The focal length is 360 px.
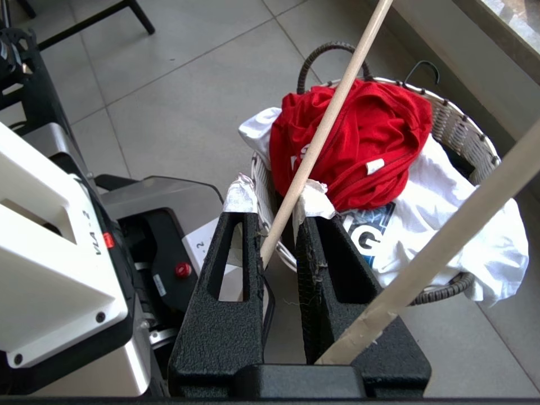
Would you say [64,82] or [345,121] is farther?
[64,82]

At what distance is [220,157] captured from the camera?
3.459ft

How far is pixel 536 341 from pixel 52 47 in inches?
68.24

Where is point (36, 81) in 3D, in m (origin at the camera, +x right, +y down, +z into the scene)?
(-0.371, -0.192, 0.559)

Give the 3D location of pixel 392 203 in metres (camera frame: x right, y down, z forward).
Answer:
(0.177, 0.001, 0.552)

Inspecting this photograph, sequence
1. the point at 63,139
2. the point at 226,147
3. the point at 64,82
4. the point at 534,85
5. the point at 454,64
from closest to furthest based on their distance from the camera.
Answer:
the point at 63,139, the point at 534,85, the point at 454,64, the point at 226,147, the point at 64,82

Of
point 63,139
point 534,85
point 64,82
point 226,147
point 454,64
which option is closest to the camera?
point 63,139

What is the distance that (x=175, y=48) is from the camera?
1.231 meters

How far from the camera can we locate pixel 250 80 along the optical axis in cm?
112.4

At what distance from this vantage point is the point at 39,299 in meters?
0.333

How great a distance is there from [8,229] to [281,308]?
2.261 feet

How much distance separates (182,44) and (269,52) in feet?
1.034

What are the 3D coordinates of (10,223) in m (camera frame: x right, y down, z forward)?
(-0.207, 0.017, 0.279)

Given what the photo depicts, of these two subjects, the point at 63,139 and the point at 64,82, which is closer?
the point at 63,139

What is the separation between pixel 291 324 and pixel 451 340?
0.341 metres

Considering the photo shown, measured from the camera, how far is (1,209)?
0.276 meters

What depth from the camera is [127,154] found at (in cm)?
112.3

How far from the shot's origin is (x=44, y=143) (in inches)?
19.33

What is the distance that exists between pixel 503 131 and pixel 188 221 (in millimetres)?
719

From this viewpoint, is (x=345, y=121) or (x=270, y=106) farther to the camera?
(x=270, y=106)

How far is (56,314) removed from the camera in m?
0.367

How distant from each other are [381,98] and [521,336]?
1.983 feet

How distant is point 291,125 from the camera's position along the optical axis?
54.4cm
